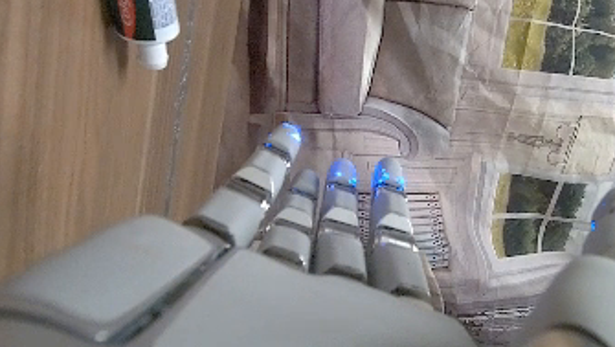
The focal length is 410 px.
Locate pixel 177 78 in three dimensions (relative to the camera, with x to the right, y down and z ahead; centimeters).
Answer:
(-12.4, -8.8, 44.6)

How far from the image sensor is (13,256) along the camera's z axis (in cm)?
23.9

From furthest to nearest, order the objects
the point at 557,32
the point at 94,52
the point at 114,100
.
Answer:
the point at 557,32, the point at 114,100, the point at 94,52

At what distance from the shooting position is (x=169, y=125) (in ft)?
1.463

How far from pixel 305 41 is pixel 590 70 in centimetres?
48.8

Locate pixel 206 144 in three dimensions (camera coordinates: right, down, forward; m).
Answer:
(-0.135, -0.038, 0.621)

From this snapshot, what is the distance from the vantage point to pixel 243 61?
694 mm

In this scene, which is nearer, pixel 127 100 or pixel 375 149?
pixel 127 100

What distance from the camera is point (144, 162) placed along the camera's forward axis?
15.64 inches

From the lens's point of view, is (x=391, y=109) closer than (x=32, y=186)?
No

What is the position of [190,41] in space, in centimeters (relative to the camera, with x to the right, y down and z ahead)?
(-11.6, -12.7, 46.2)

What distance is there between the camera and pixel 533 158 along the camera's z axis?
703 millimetres

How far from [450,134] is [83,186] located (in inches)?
23.04

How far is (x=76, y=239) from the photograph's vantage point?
0.987 ft

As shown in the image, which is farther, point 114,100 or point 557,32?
point 557,32

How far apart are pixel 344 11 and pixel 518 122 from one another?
0.350 metres

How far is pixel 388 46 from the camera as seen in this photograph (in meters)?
0.694

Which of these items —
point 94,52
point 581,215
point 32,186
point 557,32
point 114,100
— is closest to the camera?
point 32,186

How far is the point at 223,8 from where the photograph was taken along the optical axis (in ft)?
1.902

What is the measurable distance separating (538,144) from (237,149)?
533 mm

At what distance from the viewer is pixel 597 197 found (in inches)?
28.30

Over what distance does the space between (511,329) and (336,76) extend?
0.568 meters

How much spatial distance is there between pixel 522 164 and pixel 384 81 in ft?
0.982
